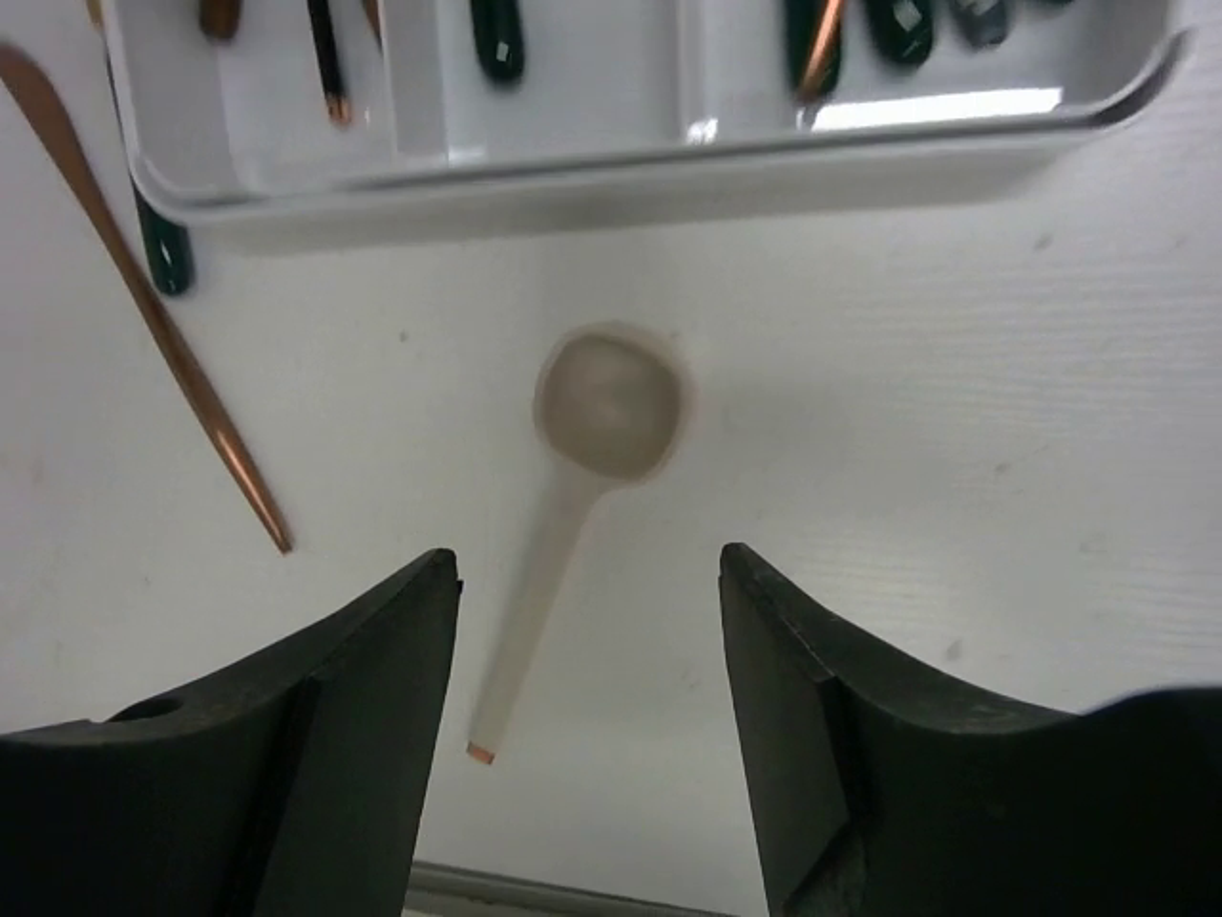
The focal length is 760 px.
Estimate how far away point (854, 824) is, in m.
0.07
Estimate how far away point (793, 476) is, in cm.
23.5
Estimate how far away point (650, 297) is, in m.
0.23
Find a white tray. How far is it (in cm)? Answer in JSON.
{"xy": [642, 90], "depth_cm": 21.5}
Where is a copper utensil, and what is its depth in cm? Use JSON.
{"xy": [35, 96], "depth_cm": 26.8}
